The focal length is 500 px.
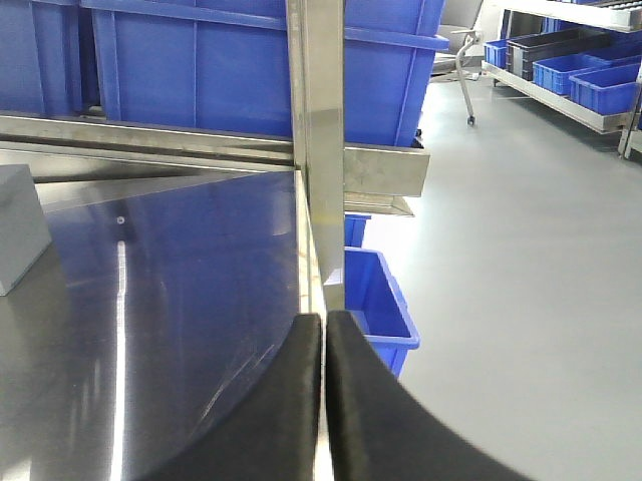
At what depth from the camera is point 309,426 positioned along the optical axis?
0.072m

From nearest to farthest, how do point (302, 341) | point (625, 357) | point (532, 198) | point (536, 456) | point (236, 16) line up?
point (302, 341) → point (236, 16) → point (536, 456) → point (625, 357) → point (532, 198)

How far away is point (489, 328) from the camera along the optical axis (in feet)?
4.963

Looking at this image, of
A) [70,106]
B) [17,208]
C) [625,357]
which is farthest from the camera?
[625,357]

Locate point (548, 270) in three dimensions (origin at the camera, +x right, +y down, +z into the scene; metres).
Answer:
(0.820, 0.164, 1.798)

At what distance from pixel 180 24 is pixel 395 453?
66.8 cm

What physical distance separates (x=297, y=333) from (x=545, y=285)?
1.797m

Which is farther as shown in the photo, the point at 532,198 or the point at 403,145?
the point at 532,198

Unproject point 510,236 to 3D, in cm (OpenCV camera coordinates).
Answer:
(77.1, 5.0, 202.6)

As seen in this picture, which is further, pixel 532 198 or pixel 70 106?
pixel 532 198

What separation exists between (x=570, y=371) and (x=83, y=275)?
1.321 metres

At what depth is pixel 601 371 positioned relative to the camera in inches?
52.95

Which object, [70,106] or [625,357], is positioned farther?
[625,357]

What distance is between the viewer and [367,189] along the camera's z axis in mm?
716

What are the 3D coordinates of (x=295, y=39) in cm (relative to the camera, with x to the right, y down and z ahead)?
(-2.8, -21.1, 56.8)

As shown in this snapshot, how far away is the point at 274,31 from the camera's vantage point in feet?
2.113

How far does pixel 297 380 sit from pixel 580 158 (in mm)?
3121

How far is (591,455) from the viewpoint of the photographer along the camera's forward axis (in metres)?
1.115

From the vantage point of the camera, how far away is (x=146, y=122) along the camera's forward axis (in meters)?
0.695

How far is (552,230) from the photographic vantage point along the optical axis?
2.064m

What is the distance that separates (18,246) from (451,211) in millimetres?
2012

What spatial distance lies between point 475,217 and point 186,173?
1754 mm

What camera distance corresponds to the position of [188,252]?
1.477 ft
